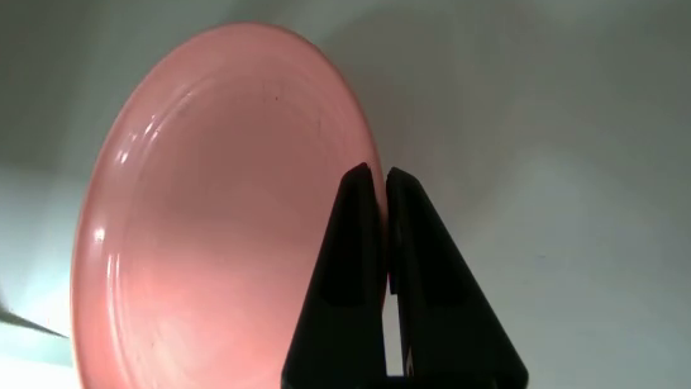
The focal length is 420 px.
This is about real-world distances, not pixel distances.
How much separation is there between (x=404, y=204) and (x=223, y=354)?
3.90 inches

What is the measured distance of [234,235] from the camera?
16.0cm

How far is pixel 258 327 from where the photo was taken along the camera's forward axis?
151mm

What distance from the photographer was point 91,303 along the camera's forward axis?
0.599ft

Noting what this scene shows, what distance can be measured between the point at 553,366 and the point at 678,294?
0.181 ft

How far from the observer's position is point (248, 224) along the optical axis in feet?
0.518

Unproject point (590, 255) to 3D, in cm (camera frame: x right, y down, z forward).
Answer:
(10.2, 2.5, 17.0)

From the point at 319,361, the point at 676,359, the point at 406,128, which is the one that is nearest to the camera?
the point at 319,361

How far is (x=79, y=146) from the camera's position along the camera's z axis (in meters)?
0.270

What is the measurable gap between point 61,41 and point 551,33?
0.341 m

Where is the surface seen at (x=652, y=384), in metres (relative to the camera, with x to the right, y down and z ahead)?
(0.112, 0.070, 0.149)

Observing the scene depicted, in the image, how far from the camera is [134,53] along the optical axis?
28.9 centimetres

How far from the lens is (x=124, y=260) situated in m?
0.182

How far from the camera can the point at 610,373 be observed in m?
0.154

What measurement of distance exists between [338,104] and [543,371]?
12.9 cm

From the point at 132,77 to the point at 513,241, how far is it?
25.8cm

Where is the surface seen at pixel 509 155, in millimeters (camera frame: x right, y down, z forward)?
(79, -19, 197)

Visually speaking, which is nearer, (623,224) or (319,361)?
(319,361)

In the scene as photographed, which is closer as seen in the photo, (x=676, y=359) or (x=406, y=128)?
(x=676, y=359)

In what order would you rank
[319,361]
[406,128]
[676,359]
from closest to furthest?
[319,361] < [676,359] < [406,128]

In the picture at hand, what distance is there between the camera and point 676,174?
0.572 ft

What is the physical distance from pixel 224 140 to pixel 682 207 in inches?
7.46

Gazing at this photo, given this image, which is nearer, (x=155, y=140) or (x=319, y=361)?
(x=319, y=361)
